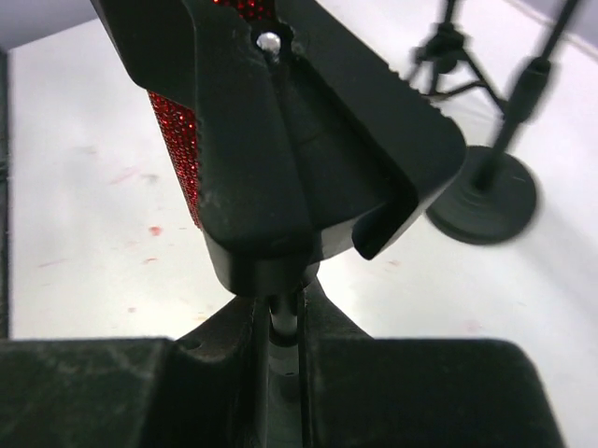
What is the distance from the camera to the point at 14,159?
0.475 meters

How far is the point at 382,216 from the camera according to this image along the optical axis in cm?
6.8

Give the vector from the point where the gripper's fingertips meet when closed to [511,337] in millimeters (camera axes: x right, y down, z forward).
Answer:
(174, 70, 142)

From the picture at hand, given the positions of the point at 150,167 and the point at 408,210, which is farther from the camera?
the point at 150,167

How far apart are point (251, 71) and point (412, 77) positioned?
41.5cm

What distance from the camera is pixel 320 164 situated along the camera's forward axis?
6.5 cm

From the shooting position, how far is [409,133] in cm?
6.5

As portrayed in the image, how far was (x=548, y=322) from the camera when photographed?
293mm

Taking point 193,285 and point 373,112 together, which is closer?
point 373,112

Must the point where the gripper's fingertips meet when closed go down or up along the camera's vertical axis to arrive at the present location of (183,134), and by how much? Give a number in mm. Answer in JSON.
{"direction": "up", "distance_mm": 49}

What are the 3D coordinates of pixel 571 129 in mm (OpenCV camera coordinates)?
(287, -103, 386)

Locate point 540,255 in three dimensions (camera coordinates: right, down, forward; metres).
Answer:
(0.212, 0.026, 0.321)

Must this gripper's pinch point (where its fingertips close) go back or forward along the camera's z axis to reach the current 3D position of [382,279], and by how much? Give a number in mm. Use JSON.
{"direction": "forward", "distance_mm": 180}

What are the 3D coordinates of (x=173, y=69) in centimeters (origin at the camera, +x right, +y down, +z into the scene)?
(-2.9, -3.6, 8.3)

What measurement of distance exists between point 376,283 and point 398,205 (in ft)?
0.896

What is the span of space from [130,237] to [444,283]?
1.039 ft

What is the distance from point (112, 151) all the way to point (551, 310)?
0.498 meters

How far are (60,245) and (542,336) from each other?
0.470 m

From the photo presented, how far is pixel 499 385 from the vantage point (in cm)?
3.1

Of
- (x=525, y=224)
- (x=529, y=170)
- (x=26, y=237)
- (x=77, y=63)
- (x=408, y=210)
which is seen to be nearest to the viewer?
(x=408, y=210)

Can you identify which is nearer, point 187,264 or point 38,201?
point 187,264

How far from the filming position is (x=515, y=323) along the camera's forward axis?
29.6cm

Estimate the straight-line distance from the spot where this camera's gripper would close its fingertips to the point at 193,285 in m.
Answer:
0.226

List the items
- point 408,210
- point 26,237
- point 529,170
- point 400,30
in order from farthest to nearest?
point 400,30 → point 26,237 → point 529,170 → point 408,210

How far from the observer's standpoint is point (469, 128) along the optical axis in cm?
40.4

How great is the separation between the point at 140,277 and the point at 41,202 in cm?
18.3

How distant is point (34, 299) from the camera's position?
36.5 cm
